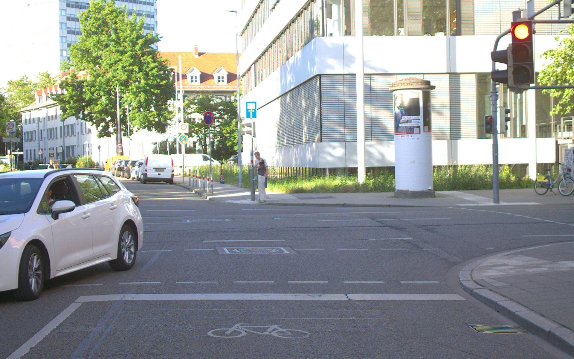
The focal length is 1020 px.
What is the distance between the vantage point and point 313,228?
21620 millimetres

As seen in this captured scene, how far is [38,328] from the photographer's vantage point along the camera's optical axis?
31.2 feet

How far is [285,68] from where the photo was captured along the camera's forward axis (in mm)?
66767

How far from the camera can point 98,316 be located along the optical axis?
32.9 feet

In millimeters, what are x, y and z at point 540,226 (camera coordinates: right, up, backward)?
(5358, -1063, -21452)

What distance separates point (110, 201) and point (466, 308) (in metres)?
5.04

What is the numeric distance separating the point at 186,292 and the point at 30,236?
73.4 inches

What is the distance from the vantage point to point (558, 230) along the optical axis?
2042 centimetres

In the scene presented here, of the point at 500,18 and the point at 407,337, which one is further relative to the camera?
the point at 500,18

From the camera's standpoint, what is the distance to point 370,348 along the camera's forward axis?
28.2 ft

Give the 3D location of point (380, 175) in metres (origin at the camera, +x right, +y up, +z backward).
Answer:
(4.41, 0.00, -47.42)

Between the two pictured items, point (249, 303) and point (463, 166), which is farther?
point (463, 166)

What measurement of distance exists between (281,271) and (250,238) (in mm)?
5196

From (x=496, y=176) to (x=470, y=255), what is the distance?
25415mm

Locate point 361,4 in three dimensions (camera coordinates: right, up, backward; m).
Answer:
(3.53, 7.85, -47.26)

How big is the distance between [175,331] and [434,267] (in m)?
6.21

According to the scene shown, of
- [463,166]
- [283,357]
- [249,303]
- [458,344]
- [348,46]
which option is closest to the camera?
[283,357]

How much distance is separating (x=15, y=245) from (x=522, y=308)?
17.8ft

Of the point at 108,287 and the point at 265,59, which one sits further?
the point at 265,59

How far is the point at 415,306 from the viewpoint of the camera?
1094 centimetres

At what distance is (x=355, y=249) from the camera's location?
16956 mm

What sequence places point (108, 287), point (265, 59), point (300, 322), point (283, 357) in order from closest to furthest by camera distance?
point (283, 357)
point (300, 322)
point (108, 287)
point (265, 59)

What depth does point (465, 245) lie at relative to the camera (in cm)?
1776
